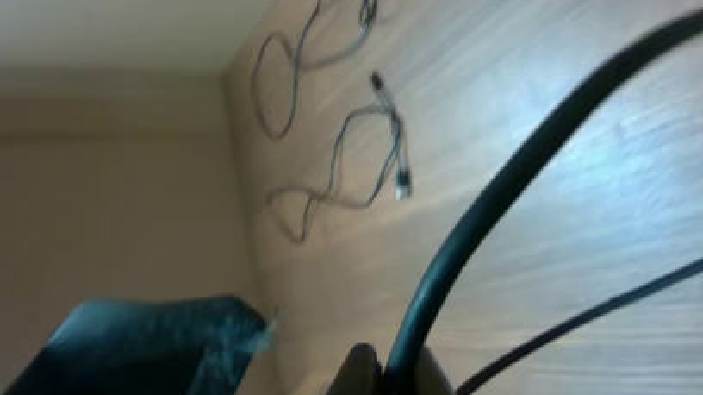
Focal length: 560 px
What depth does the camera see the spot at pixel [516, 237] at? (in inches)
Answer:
About 19.8 in
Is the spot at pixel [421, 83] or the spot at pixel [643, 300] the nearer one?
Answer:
The spot at pixel [643, 300]
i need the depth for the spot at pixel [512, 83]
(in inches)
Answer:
About 19.1 in
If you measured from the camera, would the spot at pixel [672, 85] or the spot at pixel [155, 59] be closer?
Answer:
The spot at pixel [672, 85]
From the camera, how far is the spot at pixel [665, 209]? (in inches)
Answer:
About 15.1 in
